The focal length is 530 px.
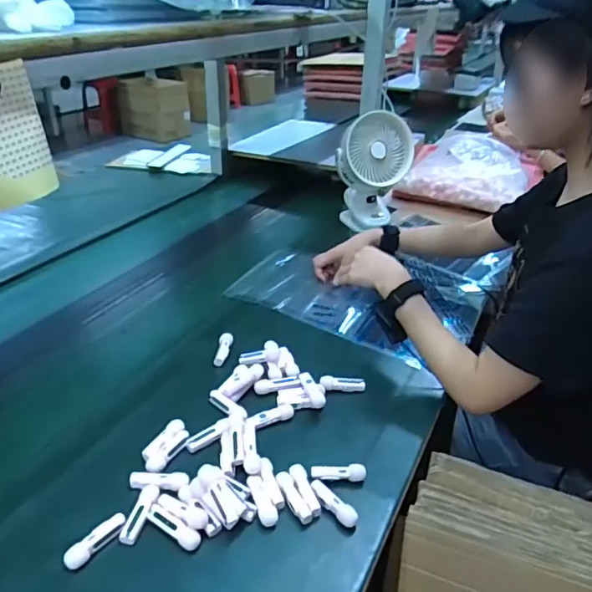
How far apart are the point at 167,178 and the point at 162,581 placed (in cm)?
123.4

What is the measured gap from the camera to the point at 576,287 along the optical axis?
0.64m

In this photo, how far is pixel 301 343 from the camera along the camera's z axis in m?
0.87

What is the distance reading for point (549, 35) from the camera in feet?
2.02

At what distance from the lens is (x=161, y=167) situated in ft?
5.17

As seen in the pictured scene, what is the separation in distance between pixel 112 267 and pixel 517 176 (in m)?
1.02

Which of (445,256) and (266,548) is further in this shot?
(445,256)

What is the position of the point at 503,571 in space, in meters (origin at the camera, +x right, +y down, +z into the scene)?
(0.248, 0.329, 0.632)

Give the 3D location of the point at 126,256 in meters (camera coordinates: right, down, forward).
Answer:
(-0.389, -0.091, 1.216)

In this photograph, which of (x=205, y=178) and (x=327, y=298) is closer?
(x=327, y=298)

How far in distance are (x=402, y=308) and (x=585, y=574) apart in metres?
0.38

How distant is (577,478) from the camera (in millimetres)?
780

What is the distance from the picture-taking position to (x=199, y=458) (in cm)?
64.2

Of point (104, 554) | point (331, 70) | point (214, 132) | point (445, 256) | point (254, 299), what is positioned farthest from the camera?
point (331, 70)

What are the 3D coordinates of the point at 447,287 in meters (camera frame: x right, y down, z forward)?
(0.292, -0.017, 1.017)

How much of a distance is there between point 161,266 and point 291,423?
56.1cm

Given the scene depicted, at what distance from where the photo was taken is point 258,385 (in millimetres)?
749

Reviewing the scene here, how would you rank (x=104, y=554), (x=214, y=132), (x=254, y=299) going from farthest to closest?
1. (x=214, y=132)
2. (x=254, y=299)
3. (x=104, y=554)

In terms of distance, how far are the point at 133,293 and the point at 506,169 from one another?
1.00m

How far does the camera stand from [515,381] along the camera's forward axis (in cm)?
63.7

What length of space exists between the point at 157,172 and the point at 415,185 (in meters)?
0.76

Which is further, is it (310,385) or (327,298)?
(327,298)

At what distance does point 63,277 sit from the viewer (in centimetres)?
110.2
